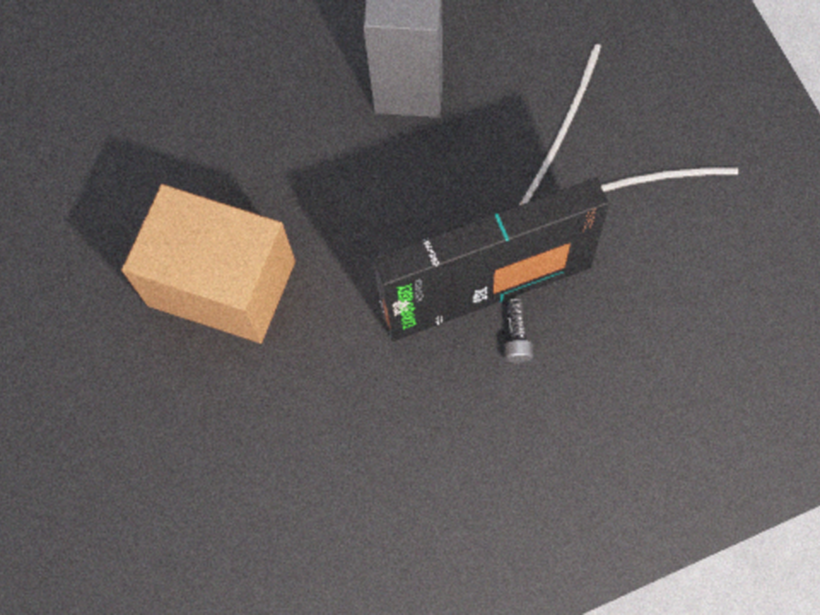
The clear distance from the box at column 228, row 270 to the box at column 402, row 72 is 12.6 cm.
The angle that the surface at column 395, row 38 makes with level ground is 90°.
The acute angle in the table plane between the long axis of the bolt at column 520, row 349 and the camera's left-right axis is 87°.
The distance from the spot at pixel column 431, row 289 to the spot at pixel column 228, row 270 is 12.9 cm.
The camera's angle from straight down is 19°.
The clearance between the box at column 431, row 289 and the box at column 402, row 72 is 12.8 cm.
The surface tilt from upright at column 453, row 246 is 89°.
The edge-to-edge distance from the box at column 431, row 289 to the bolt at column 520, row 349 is 0.4 cm.
